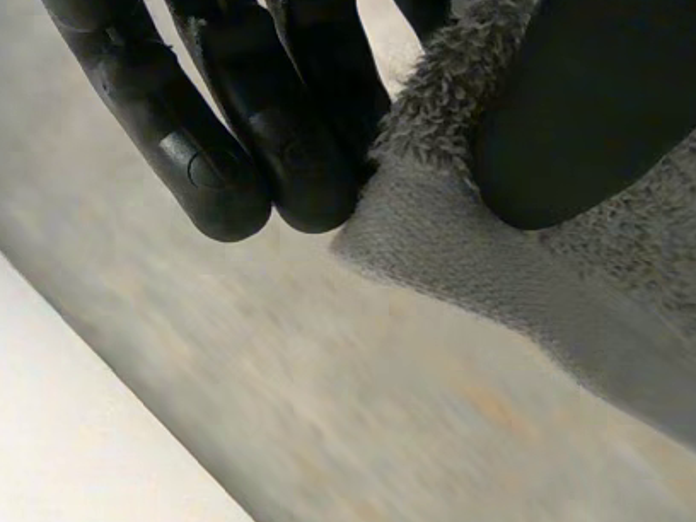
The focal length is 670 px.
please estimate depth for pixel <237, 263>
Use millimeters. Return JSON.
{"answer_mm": 671}
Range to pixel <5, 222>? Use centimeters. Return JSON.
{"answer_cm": 83.1}
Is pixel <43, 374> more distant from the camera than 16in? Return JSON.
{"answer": true}
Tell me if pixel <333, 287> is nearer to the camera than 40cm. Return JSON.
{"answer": false}
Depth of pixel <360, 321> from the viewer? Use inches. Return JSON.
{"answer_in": 23.8}
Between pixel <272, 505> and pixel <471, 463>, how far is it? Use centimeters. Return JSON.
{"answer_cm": 19.9}
